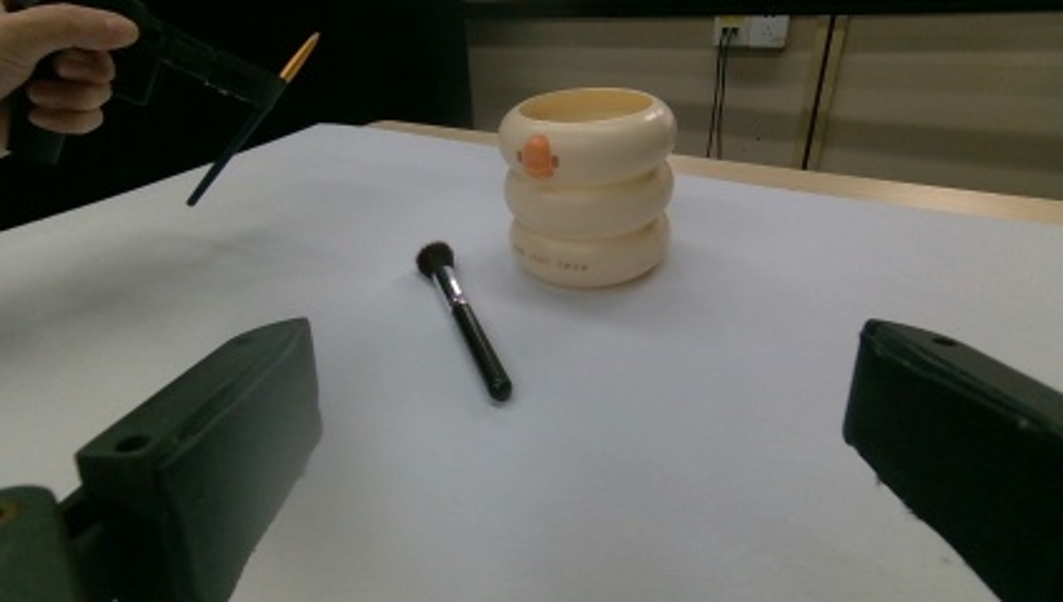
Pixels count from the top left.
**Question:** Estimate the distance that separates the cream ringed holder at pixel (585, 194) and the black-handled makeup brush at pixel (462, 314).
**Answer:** about 9.4 centimetres

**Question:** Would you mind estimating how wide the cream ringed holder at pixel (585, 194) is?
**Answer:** about 9.7 centimetres

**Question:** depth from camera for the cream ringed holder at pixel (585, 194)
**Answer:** about 29.4 centimetres

